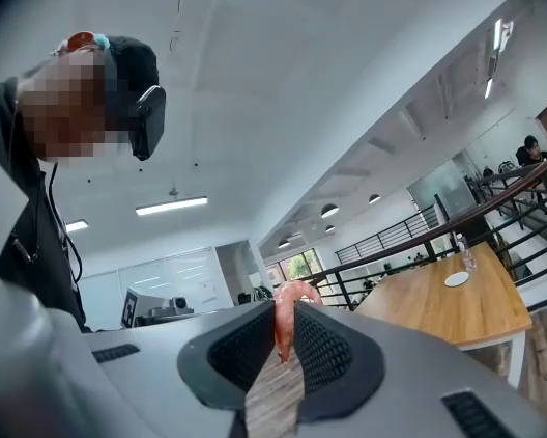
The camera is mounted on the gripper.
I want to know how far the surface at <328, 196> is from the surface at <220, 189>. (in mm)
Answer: 4007 mm
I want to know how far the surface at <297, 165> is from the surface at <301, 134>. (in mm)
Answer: 390 mm
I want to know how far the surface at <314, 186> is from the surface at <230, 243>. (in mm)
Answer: 2080 mm
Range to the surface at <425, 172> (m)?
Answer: 3.781 m
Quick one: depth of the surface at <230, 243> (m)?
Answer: 3.109 m
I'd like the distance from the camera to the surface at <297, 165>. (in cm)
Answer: 194.6 cm
